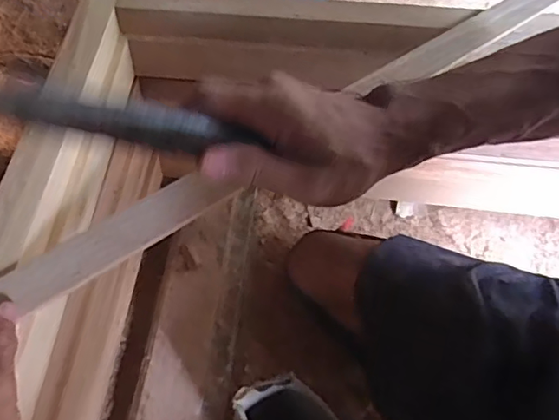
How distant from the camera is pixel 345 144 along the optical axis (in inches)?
11.44

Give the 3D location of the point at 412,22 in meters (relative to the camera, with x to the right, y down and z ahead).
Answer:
(0.141, -0.199, 0.553)

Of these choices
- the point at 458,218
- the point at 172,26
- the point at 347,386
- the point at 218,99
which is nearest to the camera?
the point at 218,99

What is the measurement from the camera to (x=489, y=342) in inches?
22.93

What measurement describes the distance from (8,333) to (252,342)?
0.44 metres

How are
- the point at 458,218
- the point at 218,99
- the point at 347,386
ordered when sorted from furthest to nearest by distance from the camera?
the point at 458,218
the point at 347,386
the point at 218,99

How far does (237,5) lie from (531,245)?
0.61m

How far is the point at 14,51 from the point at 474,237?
0.92 meters

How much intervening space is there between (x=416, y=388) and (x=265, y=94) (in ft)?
1.40

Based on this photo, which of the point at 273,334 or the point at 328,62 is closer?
the point at 328,62

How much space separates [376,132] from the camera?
0.31m

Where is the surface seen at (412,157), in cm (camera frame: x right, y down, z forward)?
(7.7, -3.3, 32.0)

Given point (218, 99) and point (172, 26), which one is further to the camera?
point (172, 26)

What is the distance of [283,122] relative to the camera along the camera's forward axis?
276 mm

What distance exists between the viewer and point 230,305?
73.1 centimetres

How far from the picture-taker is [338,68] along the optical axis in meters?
0.59

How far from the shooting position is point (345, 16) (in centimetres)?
54.8

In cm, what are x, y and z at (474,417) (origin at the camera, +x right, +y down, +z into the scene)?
(18.5, 19.4, 57.0)

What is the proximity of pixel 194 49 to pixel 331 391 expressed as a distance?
1.530 ft

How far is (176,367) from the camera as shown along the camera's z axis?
2.247 ft

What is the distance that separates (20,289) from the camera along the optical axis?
1.228 feet

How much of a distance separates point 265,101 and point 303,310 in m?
0.53
